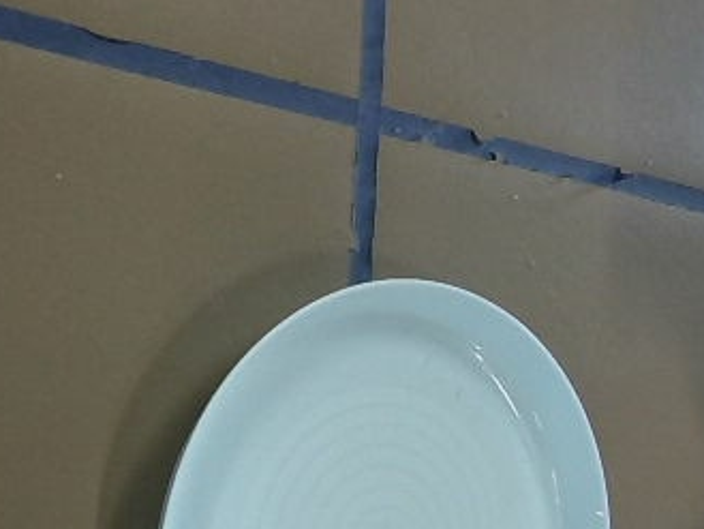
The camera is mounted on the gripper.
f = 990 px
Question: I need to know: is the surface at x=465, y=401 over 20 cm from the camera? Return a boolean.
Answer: true

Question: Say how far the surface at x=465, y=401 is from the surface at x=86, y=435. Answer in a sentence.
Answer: The distance from the surface at x=465, y=401 to the surface at x=86, y=435 is 14.5 cm.

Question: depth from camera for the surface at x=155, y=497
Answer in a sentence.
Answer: The depth of the surface at x=155, y=497 is 29.9 cm.

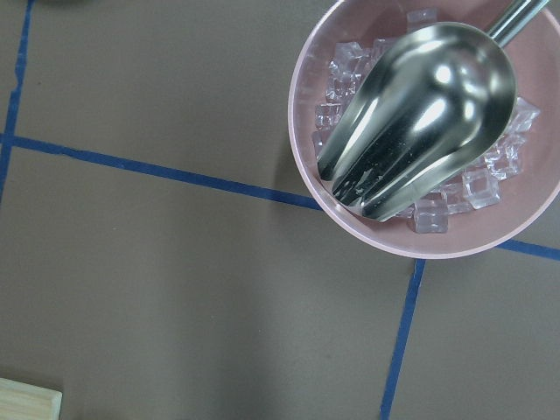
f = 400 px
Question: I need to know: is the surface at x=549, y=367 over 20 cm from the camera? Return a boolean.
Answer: true

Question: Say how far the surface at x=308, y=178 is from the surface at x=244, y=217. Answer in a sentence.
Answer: The distance from the surface at x=308, y=178 to the surface at x=244, y=217 is 11.3 cm.

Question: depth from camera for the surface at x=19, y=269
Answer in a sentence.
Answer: The depth of the surface at x=19, y=269 is 38.8 cm.

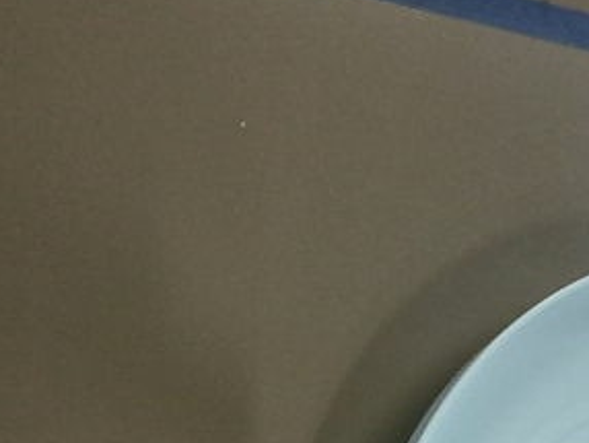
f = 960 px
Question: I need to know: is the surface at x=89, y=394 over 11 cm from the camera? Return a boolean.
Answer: true

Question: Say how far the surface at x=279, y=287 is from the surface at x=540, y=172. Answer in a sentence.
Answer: The distance from the surface at x=279, y=287 to the surface at x=540, y=172 is 7.9 cm.

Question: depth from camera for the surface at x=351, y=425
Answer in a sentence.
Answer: The depth of the surface at x=351, y=425 is 22.7 cm.

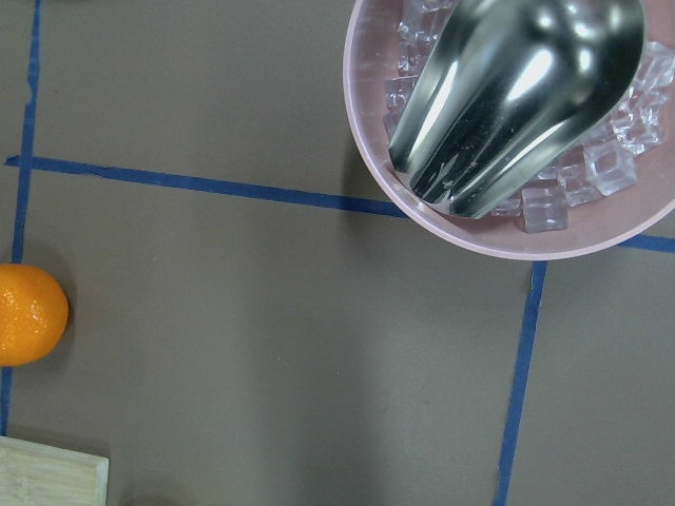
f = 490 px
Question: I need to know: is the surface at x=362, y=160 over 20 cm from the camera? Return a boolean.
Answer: true

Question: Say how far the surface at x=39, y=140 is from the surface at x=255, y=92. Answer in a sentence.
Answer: The distance from the surface at x=39, y=140 to the surface at x=255, y=92 is 18.0 cm.

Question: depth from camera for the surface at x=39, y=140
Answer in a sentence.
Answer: The depth of the surface at x=39, y=140 is 38.7 cm.

